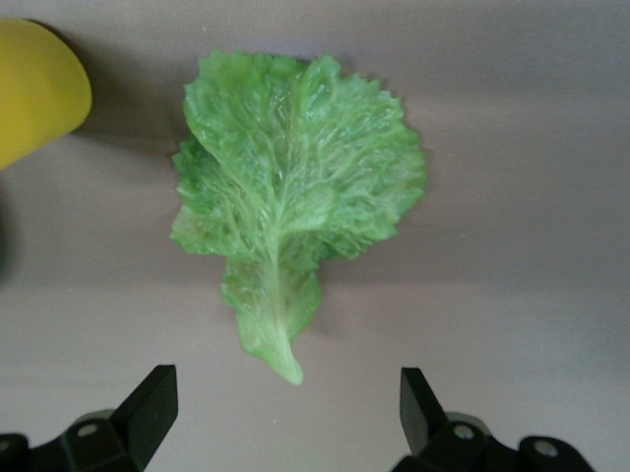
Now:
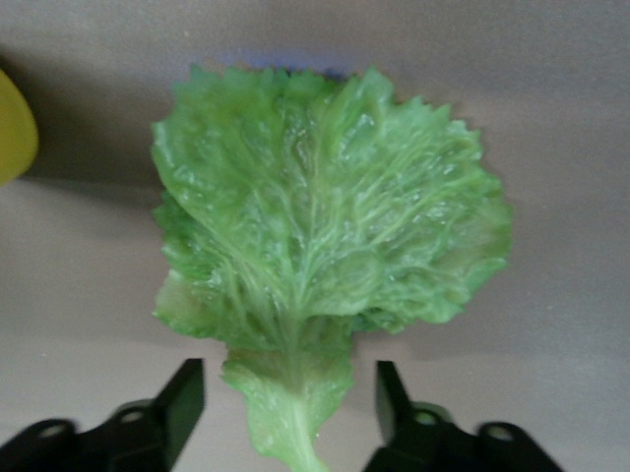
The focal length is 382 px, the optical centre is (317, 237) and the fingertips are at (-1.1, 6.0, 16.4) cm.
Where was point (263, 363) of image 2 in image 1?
[251, 274]
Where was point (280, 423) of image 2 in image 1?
[264, 325]
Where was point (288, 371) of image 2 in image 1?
[270, 281]
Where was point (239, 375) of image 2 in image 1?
[233, 288]
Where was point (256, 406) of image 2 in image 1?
[246, 315]
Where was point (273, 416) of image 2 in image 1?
[259, 320]
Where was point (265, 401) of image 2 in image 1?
[252, 309]
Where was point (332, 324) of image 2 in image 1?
[304, 248]
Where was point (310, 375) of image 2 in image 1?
[287, 288]
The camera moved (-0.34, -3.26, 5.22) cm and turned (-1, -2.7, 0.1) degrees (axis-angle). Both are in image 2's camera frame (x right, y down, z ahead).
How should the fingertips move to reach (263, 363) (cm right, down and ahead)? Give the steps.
In image 1: (251, 274)
Lens distortion: small
Corrected for the turn = (251, 274) rotated by (1, 2.7, -0.1) degrees = (270, 267)
Disparity in y = 267 - 363 = -96 px
Pixels from centre = 267 - 237 = 30 px
Depth = (focal length * move down - pixels from centre * move ahead) / disparity = (382 * (-3.26) - 30 * 5.22) / (-96) = (-1245.32 - 156.6) / (-96) = -1401.92 / (-96) = 14.6 cm
Right of the camera = (x - centre x) * depth / focal length = (263 - 317) * 14.6 / 382 = -2.1 cm
Down from the camera = (y - centre y) * depth / focal length = (363 - 237) * 14.6 / 382 = 4.8 cm
From the fingertips = (right, down, depth) - fingertips = (-2.1, 4.8, 14.6) - (-1.1, 6.0, 16.4) = (-1.0, -1.2, -1.8) cm
Between the fingers? maybe
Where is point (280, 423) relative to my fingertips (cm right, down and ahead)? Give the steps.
In image 1: (264, 325)
Lens distortion: small
Corrected for the turn = (264, 325) rotated by (1, 2.7, -0.1) degrees = (283, 318)
Disparity in y = 318 - 423 = -105 px
Pixels from centre = 318 - 237 = 81 px
Depth = (focal length * move down - pixels from centre * move ahead) / disparity = (382 * (-3.26) - 81 * 5.22) / (-105) = (-1245.32 - 422.82) / (-105) = -1668.14 / (-105) = 15.9 cm
Right of the camera = (x - centre x) * depth / focal length = (280 - 317) * 15.9 / 382 = -1.5 cm
Down from the camera = (y - centre y) * depth / focal length = (423 - 237) * 15.9 / 382 = 7.7 cm
From the fingertips = (right, down, depth) - fingertips = (-1.5, 7.7, 15.9) - (-1.1, 6.0, 16.4) = (-0.4, 1.7, -0.5) cm
Between the fingers? maybe
